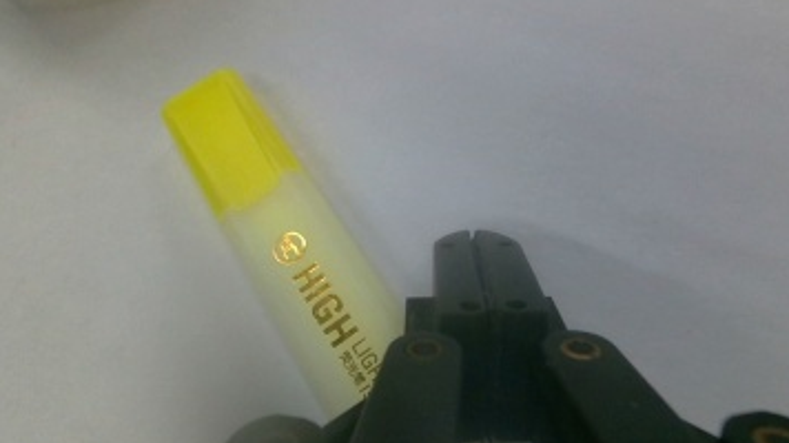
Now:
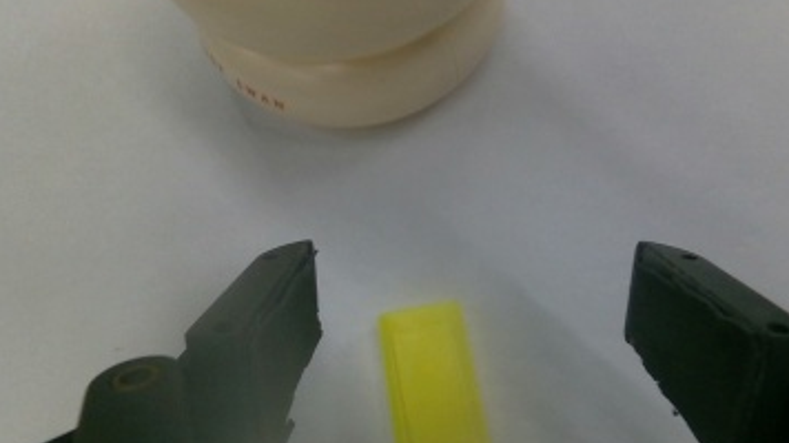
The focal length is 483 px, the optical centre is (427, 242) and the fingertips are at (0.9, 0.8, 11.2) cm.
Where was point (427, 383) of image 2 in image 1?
[217, 145]
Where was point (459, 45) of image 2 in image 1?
out of view
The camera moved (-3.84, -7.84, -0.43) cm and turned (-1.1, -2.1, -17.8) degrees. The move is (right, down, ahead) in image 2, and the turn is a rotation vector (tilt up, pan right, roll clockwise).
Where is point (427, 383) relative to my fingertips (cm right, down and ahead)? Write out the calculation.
In image 1: (217, 145)
Lens distortion: small
With the camera's turn undone = (217, 145) rotated by (1.1, 2.1, 17.8) degrees = (277, 80)
Shift in y = 80 − 383 = -303 px
Pixels from centre = 80 − 242 = -162 px
Depth = (focal length × move down − pixels from centre × move ahead) / shift = (483 × (-7.84) − (-162) × (-0.43)) / (-303) = (-3786.72 − 69.66) / (-303) = -3856.38 / (-303) = 12.7 cm
Right of the camera = (x − centre x) × depth / focal length = (427 − 427) × 12.7 / 483 = 0.0 cm
Down from the camera = (y − centre y) × depth / focal length = (383 − 242) × 12.7 / 483 = 3.7 cm
From the fingertips = (right, down, depth) − fingertips = (0.0, 3.7, 12.7) − (0.9, 0.8, 11.2) = (-0.9, 2.9, 1.5) cm
Would closing now pinch that exact spot? no
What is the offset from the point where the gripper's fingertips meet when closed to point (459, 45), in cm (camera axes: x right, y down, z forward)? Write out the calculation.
In image 1: out of view, so can't triangulate
Depth by eye ≈ 14.3 cm
Right of the camera = (x − centre x) × depth / focal length = (459 − 427) × 14.3 / 483 = 0.9 cm
Down from the camera = (y − centre y) × depth / focal length = (45 − 242) × 14.3 / 483 = -5.8 cm
From the fingertips = (right, down, depth) − fingertips = (0.9, -5.8, 14.3) − (0.9, 0.8, 11.2) = (0.0, -6.6, 3.1) cm
Would closing now pinch that exact spot? no
